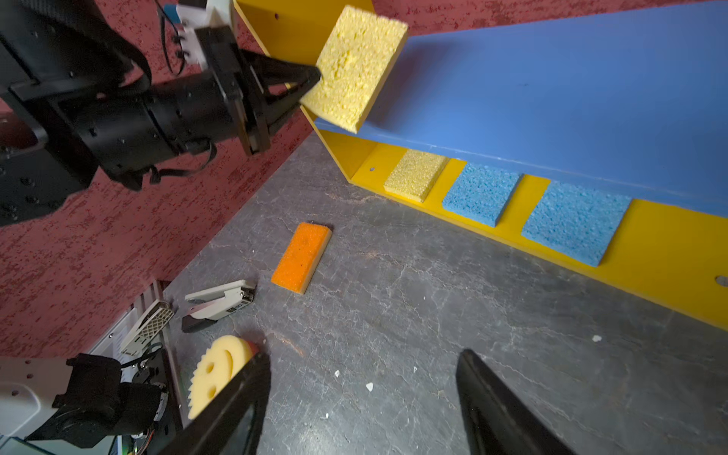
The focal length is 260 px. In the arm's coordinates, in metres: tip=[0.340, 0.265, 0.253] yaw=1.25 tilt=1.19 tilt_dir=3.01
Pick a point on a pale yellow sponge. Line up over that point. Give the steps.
Pale yellow sponge: pixel (365, 43)
Where the gripper would land: (455, 418)
Error right in the image ≈ 0.008 m (measured parallel to the ground, though from here the point appears left of the landing spot)
Error up in the image ≈ 0.279 m
Image right, in the arm's axes = (cos(yaw), sin(yaw)) = (cos(1.25), sin(1.25)) = (0.315, 0.949)
Image up, in the arm's axes = (-sin(yaw), cos(yaw)) = (-0.949, 0.315)
Move = error right × image right + error up × image up = 0.008 × (0.315, 0.949) + 0.279 × (-0.949, 0.315) = (-0.262, 0.095) m
Target = tip + move = (0.340, 0.265) + (-0.262, 0.095) = (0.078, 0.360) m
Length of the move = √((-0.262)² + 0.095²) = 0.279 m
Lined up already (within 0.02 m)? 0.279 ≥ 0.02, so no
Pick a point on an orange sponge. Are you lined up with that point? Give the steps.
Orange sponge: pixel (302, 256)
Where the gripper would land: (455, 418)
Error right in the image ≈ -0.203 m
Error up in the image ≈ 0.214 m
Image right, in the arm's axes = (cos(yaw), sin(yaw)) = (cos(1.25), sin(1.25)) = (0.315, 0.949)
Image up, in the arm's axes = (-sin(yaw), cos(yaw)) = (-0.949, 0.315)
Move = error right × image right + error up × image up = -0.203 × (0.315, 0.949) + 0.214 × (-0.949, 0.315) = (-0.267, -0.125) m
Target = tip + move = (0.340, 0.265) + (-0.267, -0.125) = (0.073, 0.140) m
Length of the move = √((-0.267)² + (-0.125)²) = 0.295 m
Lined up (within 0.02 m)? 0.295 ≥ 0.02, so no
